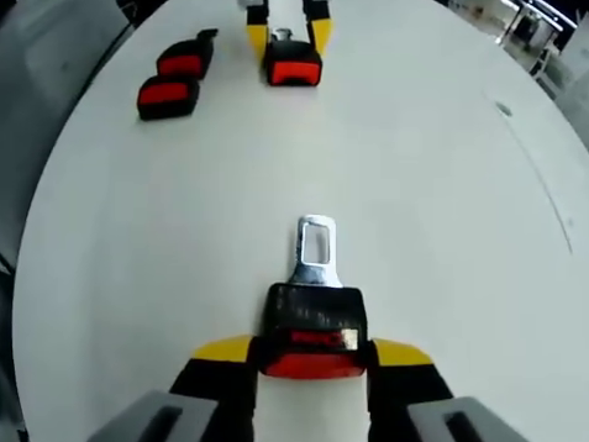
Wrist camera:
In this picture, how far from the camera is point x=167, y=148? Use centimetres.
Point x=167, y=148 sits about 18.1 centimetres away.
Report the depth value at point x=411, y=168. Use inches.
Roughly 7.8 inches.
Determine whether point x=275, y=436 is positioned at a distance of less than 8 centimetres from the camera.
Nope.
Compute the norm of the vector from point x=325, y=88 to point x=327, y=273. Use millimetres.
About 188 millimetres, straight-line.
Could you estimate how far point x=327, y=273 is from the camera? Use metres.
It's 0.140 metres away.
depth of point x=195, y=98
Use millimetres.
186 millimetres or so.
